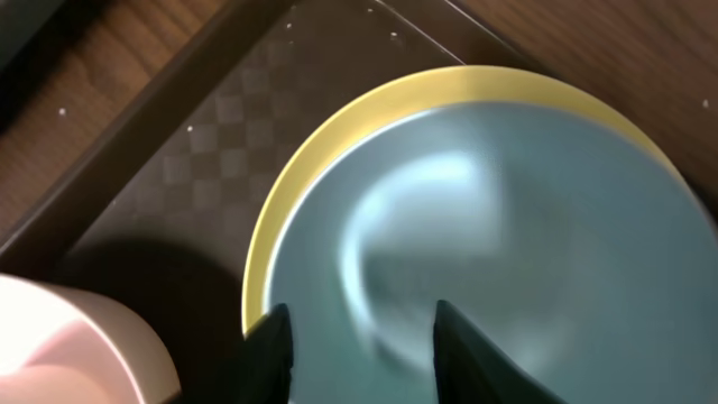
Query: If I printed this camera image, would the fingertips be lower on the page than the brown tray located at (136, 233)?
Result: Yes
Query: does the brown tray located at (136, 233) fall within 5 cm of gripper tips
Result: No
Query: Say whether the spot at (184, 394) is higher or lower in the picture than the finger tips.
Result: Lower
